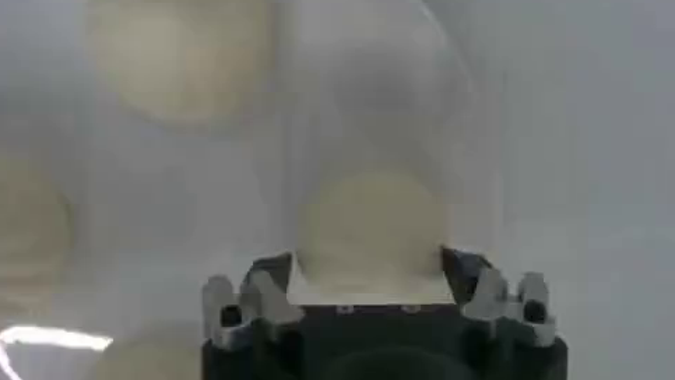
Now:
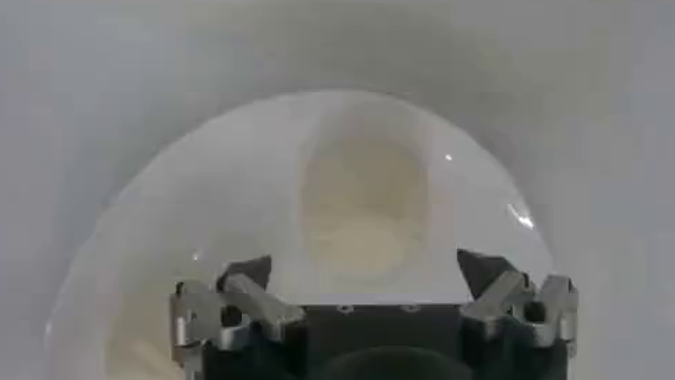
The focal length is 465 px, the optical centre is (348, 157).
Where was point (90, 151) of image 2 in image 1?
out of view
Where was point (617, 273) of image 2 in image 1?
[585, 90]
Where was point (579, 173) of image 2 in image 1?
out of view
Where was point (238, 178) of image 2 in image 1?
out of view
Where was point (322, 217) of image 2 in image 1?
[138, 50]
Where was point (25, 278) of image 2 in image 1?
out of view
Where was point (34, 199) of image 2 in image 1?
out of view
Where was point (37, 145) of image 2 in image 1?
out of view
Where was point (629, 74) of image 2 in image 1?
out of view
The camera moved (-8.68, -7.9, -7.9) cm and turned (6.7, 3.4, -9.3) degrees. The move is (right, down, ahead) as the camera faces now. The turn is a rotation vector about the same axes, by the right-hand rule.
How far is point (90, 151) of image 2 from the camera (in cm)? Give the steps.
Match in image 1: out of view, so can't triangulate
Estimated depth ≈ 25.8 cm
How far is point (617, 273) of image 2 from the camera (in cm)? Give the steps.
Match in image 1: (585, 90)
Lens distortion: small
With the camera's turn undone = (585, 90) rotated by (-6.7, -3.4, 9.3) degrees = (553, 181)
Disparity in y = 181 - 273 = -92 px
Pixels from centre = 181 - 157 = 24 px
Depth = (focal length · move down - pixels from centre · move ahead) / disparity = (465 · (-7.9) - 24 · (-7.9)) / (-92) = (-3673.5 - (-189.6)) / (-92) = -3483.9 / (-92) = 37.9 cm
